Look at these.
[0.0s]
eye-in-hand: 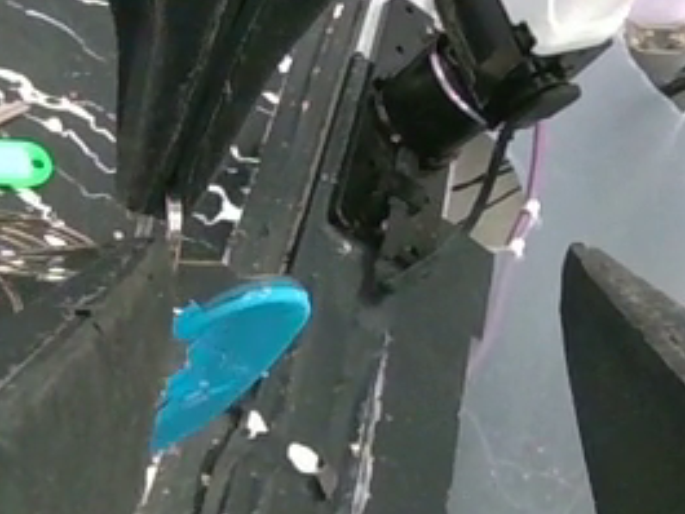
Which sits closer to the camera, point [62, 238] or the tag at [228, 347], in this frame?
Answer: The tag at [228, 347] is closer to the camera.
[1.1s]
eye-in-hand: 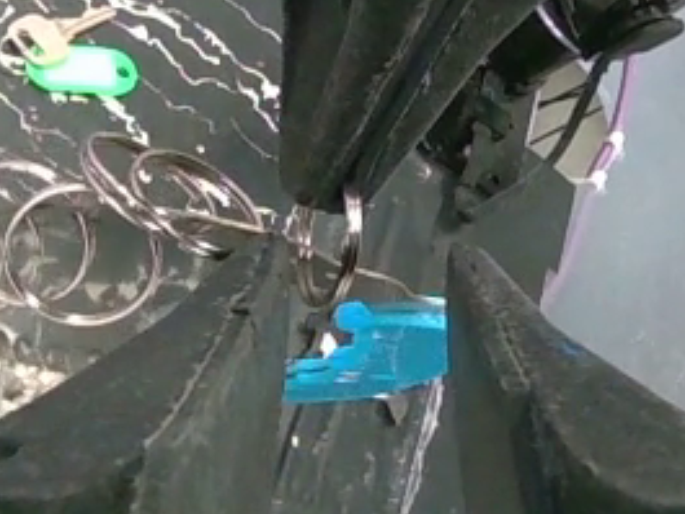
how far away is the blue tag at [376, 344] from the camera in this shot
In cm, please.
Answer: Close to 20.7 cm.
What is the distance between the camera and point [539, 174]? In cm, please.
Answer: Depth: 58.8 cm.
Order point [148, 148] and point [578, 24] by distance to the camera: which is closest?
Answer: That would be point [148, 148].
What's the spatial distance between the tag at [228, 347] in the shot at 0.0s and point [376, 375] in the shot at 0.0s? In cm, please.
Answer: Best guess: 30.3 cm.
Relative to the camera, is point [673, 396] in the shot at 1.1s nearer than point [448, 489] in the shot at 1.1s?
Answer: No
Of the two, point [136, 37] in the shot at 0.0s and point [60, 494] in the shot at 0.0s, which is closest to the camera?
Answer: Point [60, 494] in the shot at 0.0s is in front.
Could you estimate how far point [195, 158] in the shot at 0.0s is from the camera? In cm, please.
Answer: It's about 16.0 cm away.
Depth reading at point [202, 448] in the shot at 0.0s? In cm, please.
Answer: 46.6 cm from the camera.
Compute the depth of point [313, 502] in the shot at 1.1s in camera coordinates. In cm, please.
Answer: Around 44.8 cm.
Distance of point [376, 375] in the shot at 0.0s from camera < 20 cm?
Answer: No
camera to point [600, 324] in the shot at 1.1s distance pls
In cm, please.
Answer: 58.4 cm or so.
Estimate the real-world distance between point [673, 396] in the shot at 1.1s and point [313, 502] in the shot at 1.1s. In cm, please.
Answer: Best guess: 26.1 cm.
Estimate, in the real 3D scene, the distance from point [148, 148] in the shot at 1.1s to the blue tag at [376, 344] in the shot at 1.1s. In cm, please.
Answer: Roughly 25.8 cm.
